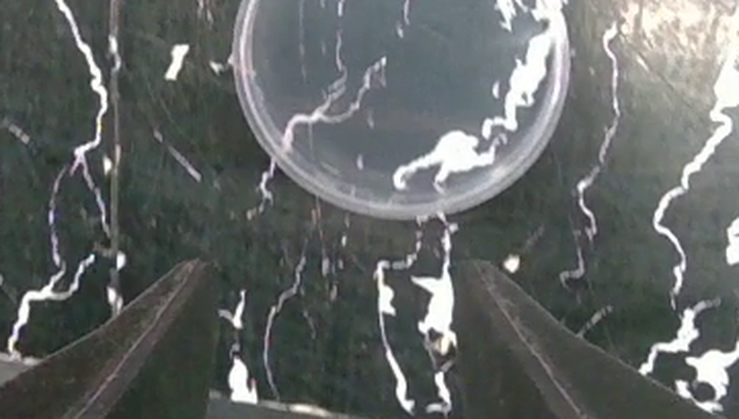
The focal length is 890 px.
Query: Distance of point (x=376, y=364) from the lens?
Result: That's 221 mm.
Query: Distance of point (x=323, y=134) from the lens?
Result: That's 193 mm.
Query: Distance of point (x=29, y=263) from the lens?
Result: That's 219 mm.
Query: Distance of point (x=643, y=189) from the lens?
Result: That's 190 mm.
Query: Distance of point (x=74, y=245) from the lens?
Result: That's 214 mm.
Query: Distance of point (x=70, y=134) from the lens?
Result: That's 200 mm.
